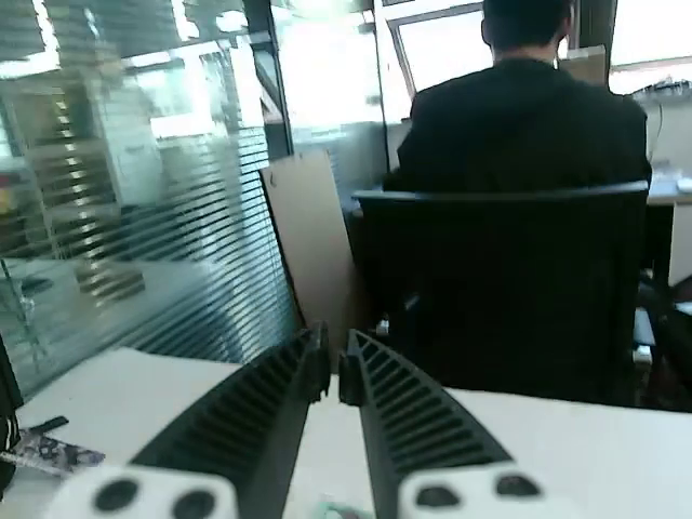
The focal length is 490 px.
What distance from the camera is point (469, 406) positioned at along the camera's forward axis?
587mm

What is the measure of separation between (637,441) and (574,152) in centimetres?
50.2

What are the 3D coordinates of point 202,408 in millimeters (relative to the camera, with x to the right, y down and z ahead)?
(-31, 30, 98)

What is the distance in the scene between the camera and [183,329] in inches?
42.78

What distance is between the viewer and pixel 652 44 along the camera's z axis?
1998 millimetres

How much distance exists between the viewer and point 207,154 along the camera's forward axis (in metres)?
1.172

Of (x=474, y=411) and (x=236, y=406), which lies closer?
(x=236, y=406)

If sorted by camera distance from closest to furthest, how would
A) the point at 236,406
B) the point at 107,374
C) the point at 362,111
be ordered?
the point at 236,406 → the point at 107,374 → the point at 362,111

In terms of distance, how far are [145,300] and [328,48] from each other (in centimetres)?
111.6

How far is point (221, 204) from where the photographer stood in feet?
3.997

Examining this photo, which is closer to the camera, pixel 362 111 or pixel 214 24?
pixel 214 24

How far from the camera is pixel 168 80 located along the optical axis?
41.70 inches

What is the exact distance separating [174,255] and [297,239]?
379 mm

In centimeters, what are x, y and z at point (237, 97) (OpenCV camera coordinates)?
(-31.5, -42.5, 128.3)

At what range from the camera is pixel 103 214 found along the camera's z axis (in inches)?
35.96

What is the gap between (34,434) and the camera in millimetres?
582

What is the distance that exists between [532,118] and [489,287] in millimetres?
311
